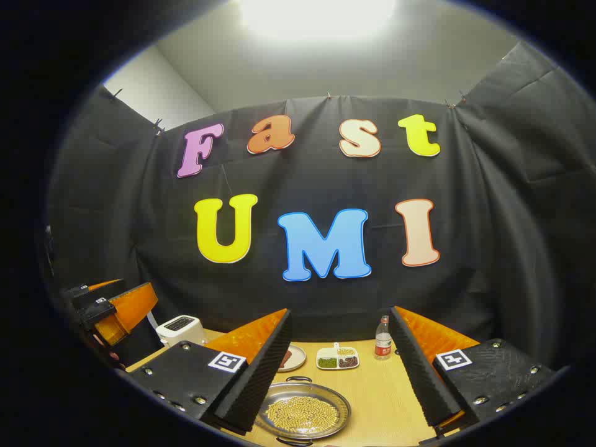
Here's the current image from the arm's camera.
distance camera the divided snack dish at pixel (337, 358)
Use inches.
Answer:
Estimated at 22.8in.
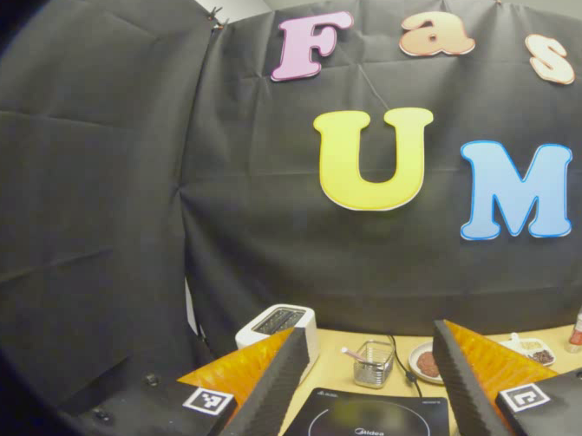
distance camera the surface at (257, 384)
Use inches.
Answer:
Estimated at 3.8in.
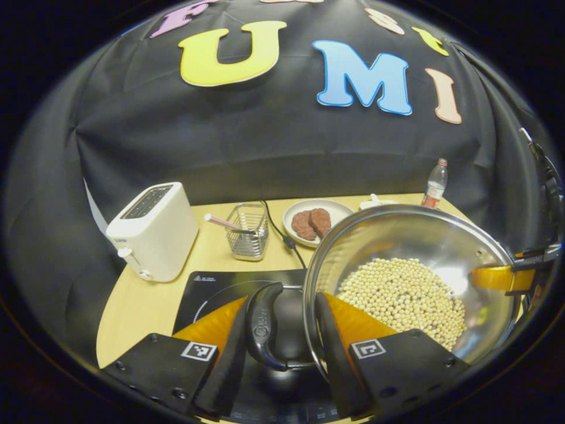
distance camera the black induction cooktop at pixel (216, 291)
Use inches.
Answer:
Estimated at 12.1in.
